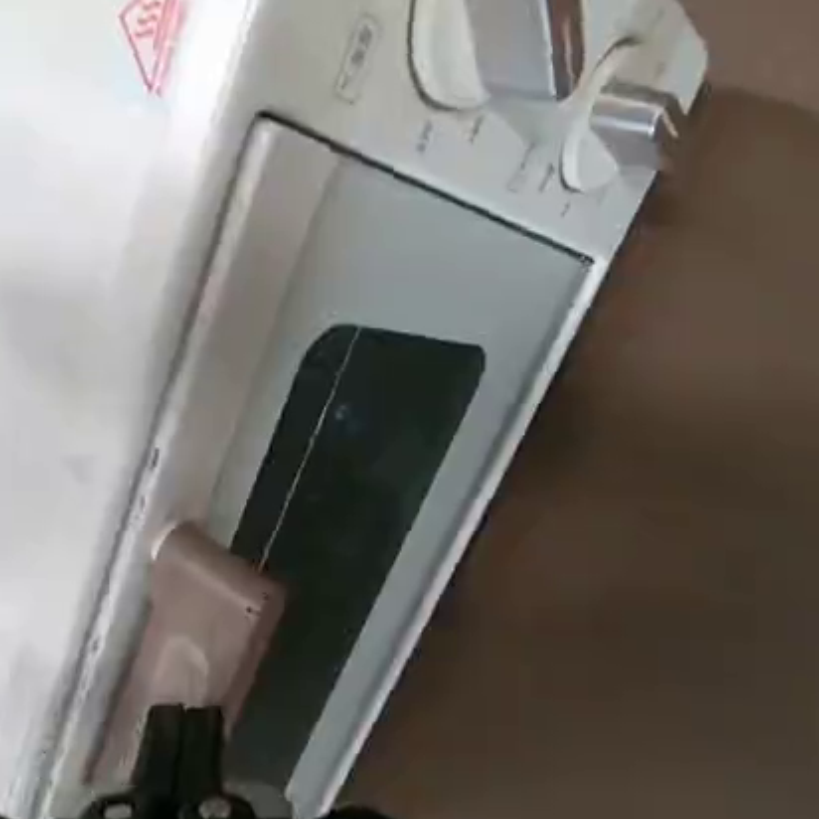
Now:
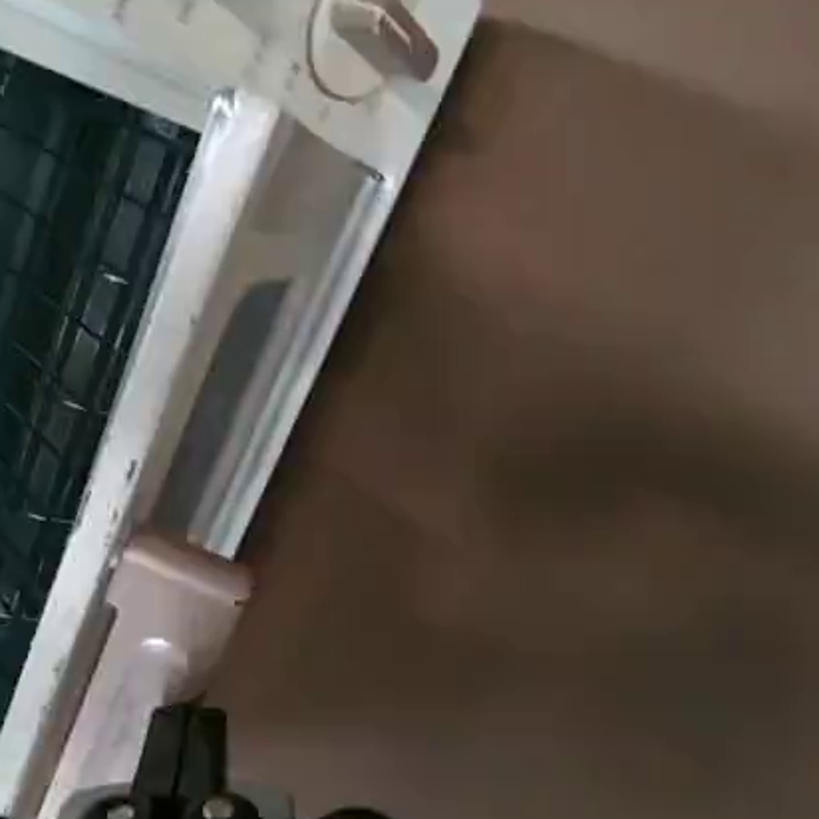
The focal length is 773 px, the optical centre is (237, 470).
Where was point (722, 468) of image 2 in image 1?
out of view
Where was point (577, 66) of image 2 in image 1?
[812, 136]
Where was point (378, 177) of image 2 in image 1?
[588, 262]
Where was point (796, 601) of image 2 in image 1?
out of view
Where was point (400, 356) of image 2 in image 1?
[599, 439]
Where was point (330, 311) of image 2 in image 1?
[531, 398]
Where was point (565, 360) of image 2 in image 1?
[809, 448]
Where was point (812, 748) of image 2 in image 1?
out of view
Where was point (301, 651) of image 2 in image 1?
[490, 743]
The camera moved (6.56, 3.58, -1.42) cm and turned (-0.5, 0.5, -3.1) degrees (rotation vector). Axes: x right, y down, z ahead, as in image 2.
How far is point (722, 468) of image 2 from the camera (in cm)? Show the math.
In image 1: out of view, so can't triangulate
Estimated depth ≈ 21.5 cm
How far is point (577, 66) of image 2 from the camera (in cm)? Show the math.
In image 1: (812, 136)
Lens distortion: small
Corrected for the turn = (812, 136) rotated by (0.5, -0.5, 3.1) degrees = (821, 162)
Parallax in x = 821 − 577 = 244 px
Pixels from centre = 821 − 237 = 584 px
Depth = (focal length × move right − pixels from centre × move ahead) ÷ parallax = (773 × 6.56 − 584 × (-1.42)) ÷ 244 = (5070.88 − (-829.28)) ÷ 244 = 5900.16 ÷ 244 = 24.2 cm
